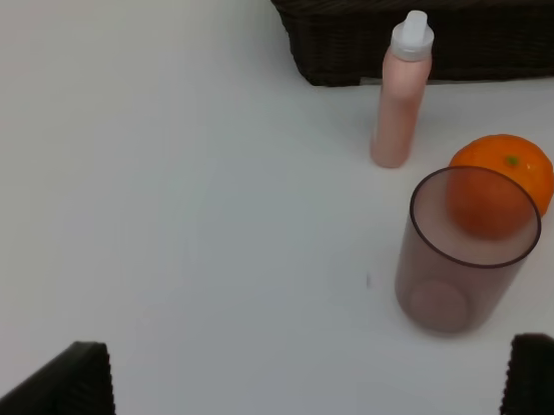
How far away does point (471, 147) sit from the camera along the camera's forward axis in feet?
1.413

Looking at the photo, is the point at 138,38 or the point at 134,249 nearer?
the point at 134,249

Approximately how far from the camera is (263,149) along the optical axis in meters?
0.498

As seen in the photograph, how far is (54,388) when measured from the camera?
0.094m

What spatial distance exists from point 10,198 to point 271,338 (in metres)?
0.230

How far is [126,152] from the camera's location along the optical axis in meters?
0.497

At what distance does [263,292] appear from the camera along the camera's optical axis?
0.422 meters

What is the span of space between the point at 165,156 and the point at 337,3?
179 millimetres

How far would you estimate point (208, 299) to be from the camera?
1.377ft

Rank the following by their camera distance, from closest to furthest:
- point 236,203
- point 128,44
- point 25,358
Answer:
1. point 25,358
2. point 236,203
3. point 128,44

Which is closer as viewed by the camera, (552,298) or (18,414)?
(18,414)

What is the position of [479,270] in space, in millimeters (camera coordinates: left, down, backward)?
(-105, 33, -317)

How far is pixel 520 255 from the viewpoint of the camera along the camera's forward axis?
0.319m

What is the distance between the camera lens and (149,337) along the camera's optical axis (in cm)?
40.4

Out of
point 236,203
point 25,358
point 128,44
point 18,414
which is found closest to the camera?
point 18,414

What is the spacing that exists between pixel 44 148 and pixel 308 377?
11.13 inches

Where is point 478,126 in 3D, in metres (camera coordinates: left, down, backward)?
(-0.169, -0.068, -0.512)

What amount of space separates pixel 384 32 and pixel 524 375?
408 millimetres

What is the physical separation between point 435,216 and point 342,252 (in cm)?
9.0

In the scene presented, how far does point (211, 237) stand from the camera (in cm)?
44.9

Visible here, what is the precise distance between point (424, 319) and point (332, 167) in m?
0.153

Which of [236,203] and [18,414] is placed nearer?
[18,414]

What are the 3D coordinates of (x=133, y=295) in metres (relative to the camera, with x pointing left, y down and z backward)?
(0.098, 0.061, -0.422)
